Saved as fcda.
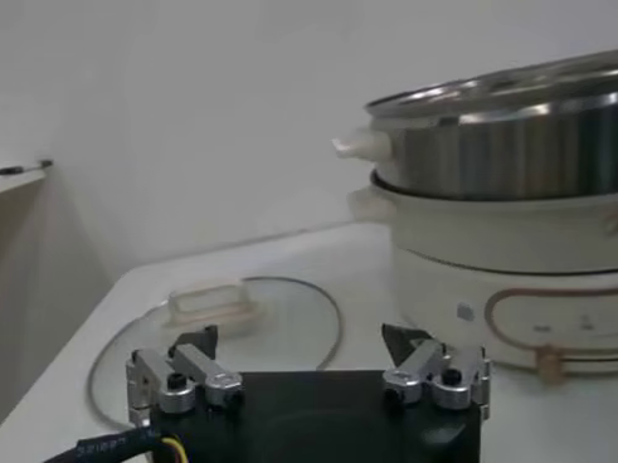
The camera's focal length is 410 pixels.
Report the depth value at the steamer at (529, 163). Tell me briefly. The depth is 0.279 metres.
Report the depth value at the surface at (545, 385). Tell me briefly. Somewhere near 0.328 metres.
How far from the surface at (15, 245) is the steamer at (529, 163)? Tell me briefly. It comes to 0.830 metres.
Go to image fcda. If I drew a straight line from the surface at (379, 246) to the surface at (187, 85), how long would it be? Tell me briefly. Straight line: 0.409 metres.
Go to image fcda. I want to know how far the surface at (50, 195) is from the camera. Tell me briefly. It's 0.709 metres away.
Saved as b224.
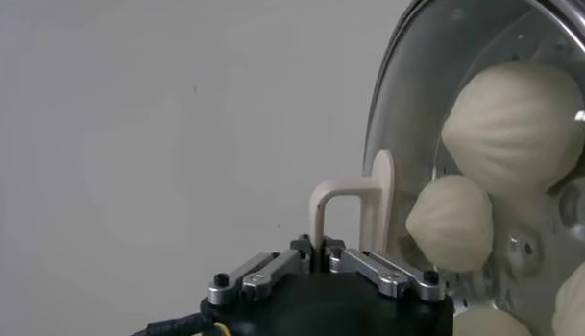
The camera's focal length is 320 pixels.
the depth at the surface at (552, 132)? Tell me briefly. 0.160 metres from the camera.
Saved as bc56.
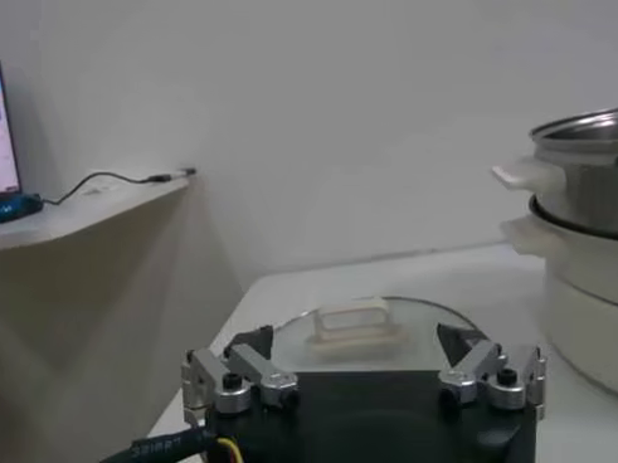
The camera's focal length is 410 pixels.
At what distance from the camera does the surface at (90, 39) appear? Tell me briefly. The camera is 0.741 metres from the surface at (90, 39).
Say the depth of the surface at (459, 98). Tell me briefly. Maybe 0.658 metres.
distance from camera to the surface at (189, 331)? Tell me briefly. It's 0.883 metres away.
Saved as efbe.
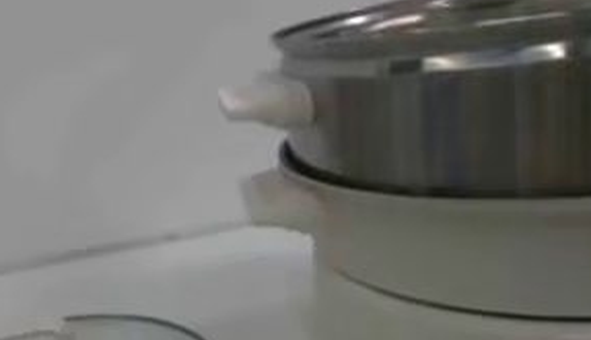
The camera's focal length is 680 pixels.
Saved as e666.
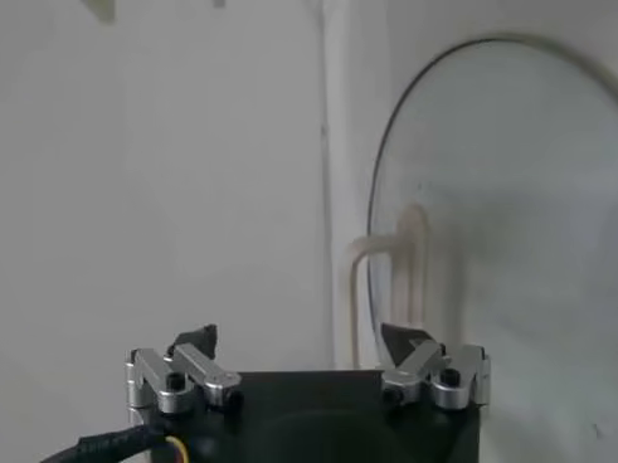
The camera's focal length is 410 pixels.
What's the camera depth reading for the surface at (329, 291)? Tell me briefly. About 0.569 metres from the camera.
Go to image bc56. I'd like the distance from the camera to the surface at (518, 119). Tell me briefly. I'd estimate 0.651 metres.
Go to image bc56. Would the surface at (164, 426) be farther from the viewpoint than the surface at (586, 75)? No
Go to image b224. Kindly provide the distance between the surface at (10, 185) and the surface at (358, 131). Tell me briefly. About 0.599 metres.
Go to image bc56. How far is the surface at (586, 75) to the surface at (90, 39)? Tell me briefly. Best guess: 0.826 metres.
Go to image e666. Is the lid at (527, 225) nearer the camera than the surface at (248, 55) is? Yes
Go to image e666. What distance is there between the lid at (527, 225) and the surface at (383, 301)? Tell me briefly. It comes to 0.198 metres.
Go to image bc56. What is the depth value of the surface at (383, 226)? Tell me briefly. Maybe 0.746 metres.
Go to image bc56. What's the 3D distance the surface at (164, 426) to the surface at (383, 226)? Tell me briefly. Close to 0.471 metres.
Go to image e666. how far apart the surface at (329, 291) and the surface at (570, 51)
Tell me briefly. Just about 0.439 metres.
